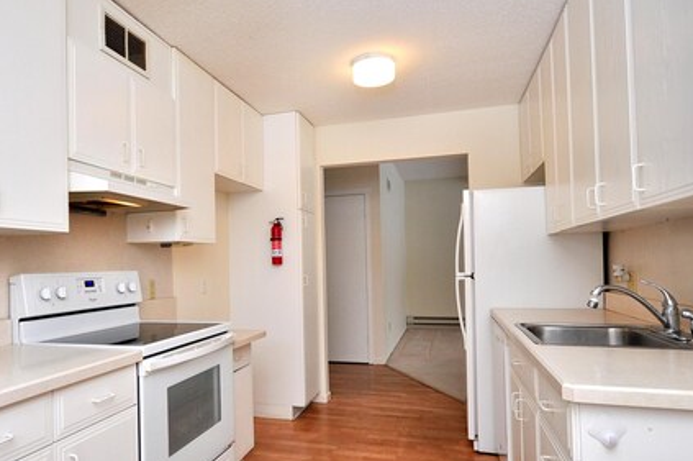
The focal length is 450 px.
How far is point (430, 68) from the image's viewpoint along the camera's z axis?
2.86 m

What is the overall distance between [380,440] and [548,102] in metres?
2.28

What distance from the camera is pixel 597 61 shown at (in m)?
1.82

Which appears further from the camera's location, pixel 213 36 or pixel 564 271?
pixel 564 271

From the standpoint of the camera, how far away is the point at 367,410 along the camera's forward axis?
3553 millimetres

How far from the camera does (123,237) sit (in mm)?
2442

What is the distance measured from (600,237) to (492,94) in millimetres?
1223

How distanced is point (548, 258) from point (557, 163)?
25.6 inches

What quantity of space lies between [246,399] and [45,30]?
6.80ft

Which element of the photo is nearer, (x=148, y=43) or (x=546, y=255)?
(x=148, y=43)

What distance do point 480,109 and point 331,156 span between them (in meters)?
1.22

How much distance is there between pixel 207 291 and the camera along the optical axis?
3.22 m

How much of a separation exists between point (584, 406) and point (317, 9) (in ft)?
6.25

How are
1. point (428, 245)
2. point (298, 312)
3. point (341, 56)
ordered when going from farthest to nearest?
point (428, 245)
point (298, 312)
point (341, 56)

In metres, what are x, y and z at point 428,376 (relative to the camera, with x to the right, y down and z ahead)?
(0.80, 1.48, 4.61)

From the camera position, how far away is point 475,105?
3.60 m

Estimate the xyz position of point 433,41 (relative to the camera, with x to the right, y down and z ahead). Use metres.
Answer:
(0.45, -1.00, 2.54)

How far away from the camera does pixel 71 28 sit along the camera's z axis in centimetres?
173

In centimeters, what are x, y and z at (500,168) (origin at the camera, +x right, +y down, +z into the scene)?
(115, -46, 361)

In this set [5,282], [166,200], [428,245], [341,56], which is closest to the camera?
[5,282]

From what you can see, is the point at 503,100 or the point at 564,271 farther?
the point at 503,100

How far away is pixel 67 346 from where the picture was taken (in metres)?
1.59

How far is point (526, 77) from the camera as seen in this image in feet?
10.1
